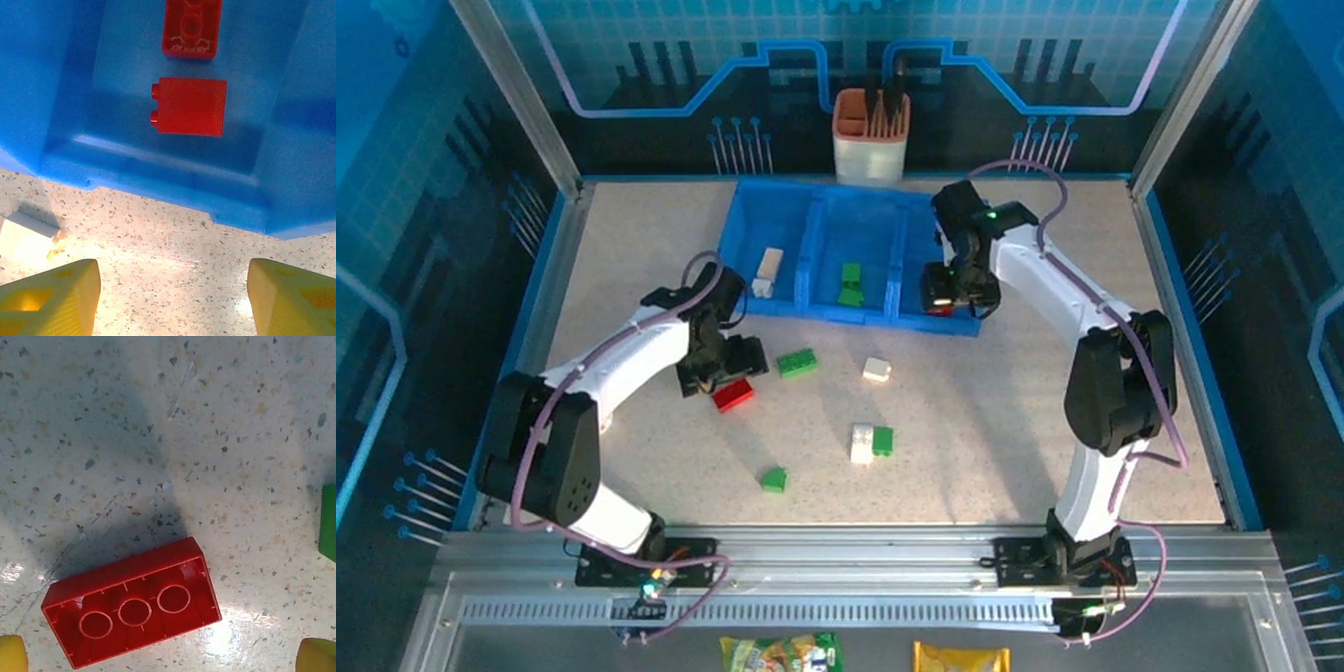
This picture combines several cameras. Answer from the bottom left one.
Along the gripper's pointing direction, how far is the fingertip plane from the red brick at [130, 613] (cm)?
3.3 cm
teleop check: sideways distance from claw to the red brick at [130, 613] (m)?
left by 0.012 m
